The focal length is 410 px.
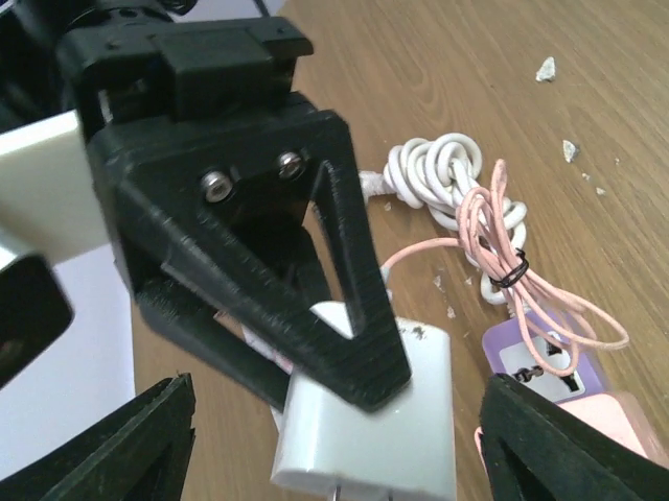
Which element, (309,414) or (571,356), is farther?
(571,356)

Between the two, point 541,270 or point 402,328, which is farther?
point 541,270

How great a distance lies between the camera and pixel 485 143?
302mm

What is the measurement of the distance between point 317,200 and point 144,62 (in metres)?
0.06

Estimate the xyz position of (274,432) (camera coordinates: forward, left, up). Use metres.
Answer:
(0.370, 0.053, -0.161)

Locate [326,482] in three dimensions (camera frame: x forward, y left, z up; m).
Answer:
(0.091, 0.001, -0.051)

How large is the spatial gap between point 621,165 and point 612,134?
0.02m

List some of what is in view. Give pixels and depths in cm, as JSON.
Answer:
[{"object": "white plastic plug", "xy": [368, 430], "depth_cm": 9.2}, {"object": "pink-and-purple plastic socket strip", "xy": [596, 374], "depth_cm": 20.4}]

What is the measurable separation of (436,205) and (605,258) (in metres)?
0.11

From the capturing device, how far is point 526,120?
28.6 cm

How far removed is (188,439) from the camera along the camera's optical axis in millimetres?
89

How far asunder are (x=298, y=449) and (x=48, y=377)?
53.9 centimetres

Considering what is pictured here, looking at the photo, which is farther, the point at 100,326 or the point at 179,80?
the point at 100,326

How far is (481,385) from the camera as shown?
0.27 meters

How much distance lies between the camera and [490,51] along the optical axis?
316 mm

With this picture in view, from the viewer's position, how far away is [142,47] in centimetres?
9.3

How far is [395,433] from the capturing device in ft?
0.30

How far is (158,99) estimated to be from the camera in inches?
3.99
